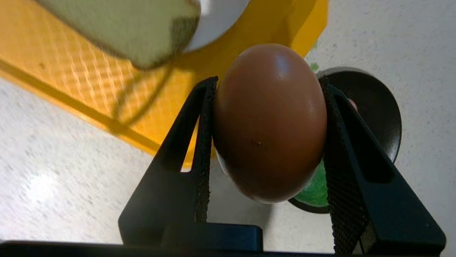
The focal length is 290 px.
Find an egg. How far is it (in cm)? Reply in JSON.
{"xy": [270, 122], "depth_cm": 8.7}
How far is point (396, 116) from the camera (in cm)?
40.0
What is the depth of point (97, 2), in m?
0.251
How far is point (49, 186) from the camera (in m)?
0.312
